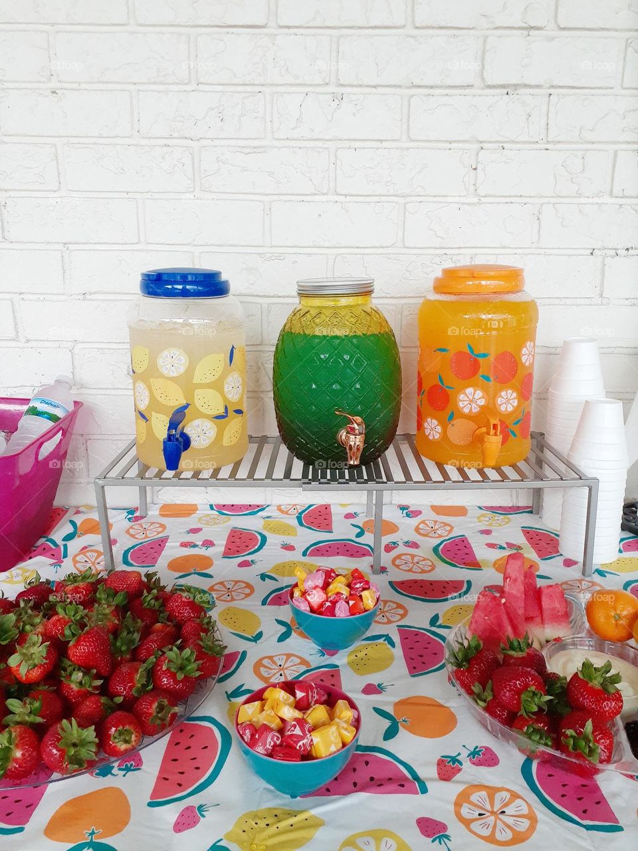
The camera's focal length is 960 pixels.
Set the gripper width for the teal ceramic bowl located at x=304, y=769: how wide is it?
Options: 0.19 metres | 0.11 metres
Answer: 0.11 metres
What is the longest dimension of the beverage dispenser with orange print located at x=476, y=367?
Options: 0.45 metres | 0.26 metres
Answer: 0.26 metres
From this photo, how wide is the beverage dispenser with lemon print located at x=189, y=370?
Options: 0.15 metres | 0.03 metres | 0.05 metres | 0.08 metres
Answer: 0.15 metres
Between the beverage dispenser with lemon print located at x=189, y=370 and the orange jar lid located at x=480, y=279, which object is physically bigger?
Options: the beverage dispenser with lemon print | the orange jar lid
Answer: the beverage dispenser with lemon print
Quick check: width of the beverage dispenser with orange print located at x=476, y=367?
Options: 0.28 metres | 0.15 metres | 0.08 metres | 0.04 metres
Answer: 0.15 metres
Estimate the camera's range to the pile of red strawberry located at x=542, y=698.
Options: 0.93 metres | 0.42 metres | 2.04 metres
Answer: 0.93 metres
